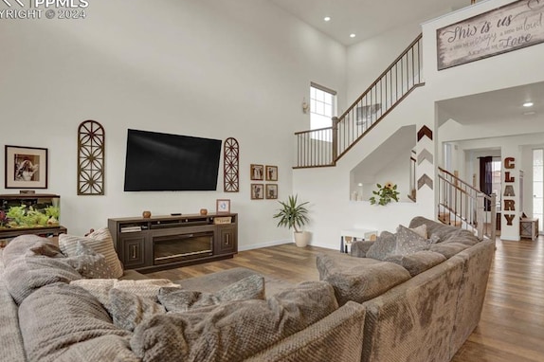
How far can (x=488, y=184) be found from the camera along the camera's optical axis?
10.4 metres

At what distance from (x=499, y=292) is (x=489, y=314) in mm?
831

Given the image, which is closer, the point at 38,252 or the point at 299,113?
the point at 38,252

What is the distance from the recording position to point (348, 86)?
9086mm

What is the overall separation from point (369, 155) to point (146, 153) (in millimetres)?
4004

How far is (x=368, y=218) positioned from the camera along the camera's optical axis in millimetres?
5956

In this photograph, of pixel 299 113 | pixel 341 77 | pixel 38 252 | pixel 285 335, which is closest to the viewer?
pixel 285 335

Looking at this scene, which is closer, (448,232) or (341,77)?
(448,232)

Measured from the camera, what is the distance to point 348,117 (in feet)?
28.9

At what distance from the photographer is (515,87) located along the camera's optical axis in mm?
4464

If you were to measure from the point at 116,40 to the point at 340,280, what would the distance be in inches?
195

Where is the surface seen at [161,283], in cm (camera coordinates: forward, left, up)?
(194, 69, -64)

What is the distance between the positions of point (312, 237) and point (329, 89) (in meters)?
4.09

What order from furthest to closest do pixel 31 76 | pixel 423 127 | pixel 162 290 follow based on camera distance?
pixel 423 127 → pixel 31 76 → pixel 162 290

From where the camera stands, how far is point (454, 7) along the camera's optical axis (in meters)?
7.22

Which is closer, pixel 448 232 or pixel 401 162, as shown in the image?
pixel 448 232

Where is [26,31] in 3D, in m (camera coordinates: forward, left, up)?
(3.99, 3.11, 1.88)

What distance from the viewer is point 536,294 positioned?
3.60 metres

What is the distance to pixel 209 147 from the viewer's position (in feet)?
18.7

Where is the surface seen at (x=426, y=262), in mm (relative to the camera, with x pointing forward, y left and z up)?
(1919, -955, -509)

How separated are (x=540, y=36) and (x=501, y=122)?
3.14m

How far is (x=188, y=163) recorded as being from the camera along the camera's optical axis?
213 inches

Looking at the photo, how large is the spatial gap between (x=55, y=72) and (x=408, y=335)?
4955 millimetres
